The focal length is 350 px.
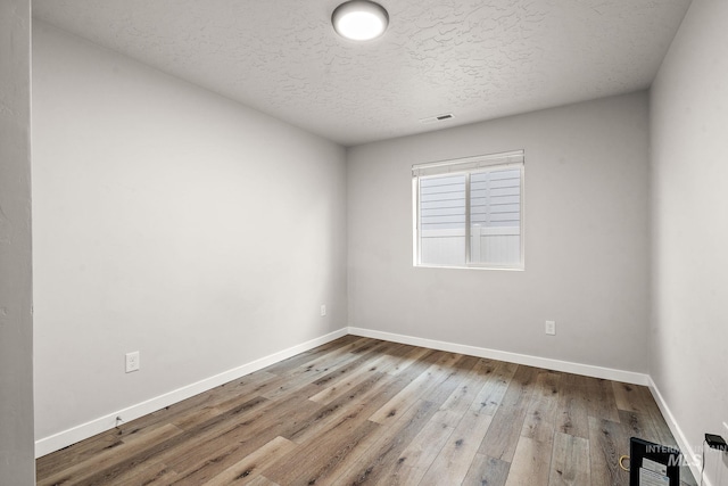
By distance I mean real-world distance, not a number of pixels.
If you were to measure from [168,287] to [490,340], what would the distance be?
2934 mm

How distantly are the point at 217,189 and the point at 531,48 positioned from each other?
2.49 metres

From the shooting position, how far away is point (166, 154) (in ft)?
8.38

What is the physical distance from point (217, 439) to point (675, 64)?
353 centimetres

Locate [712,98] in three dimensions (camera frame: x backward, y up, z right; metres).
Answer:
(-1.56, 0.64, 1.55)

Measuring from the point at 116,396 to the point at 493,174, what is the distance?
3.61 m

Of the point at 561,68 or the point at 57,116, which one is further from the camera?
the point at 561,68

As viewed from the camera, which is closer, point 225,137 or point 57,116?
point 57,116

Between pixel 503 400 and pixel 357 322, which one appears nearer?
pixel 503 400

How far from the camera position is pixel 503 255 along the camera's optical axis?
353 centimetres

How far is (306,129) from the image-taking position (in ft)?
12.4

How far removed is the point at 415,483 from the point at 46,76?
9.63 ft

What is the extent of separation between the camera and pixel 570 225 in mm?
3131

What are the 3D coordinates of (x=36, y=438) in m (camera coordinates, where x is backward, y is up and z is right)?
(-1.92, -1.07, -1.79)

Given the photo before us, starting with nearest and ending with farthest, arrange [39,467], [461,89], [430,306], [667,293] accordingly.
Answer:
[39,467], [667,293], [461,89], [430,306]

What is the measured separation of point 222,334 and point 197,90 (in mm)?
1965

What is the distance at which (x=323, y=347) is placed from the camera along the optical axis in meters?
3.90

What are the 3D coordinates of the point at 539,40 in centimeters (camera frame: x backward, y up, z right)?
(-214, 123, 107)

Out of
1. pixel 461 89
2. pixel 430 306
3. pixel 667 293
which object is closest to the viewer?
pixel 667 293

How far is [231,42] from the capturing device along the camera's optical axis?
7.11ft

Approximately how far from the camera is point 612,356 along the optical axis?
297 centimetres

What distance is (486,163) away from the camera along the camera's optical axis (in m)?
3.56

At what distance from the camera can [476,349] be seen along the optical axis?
3602 mm
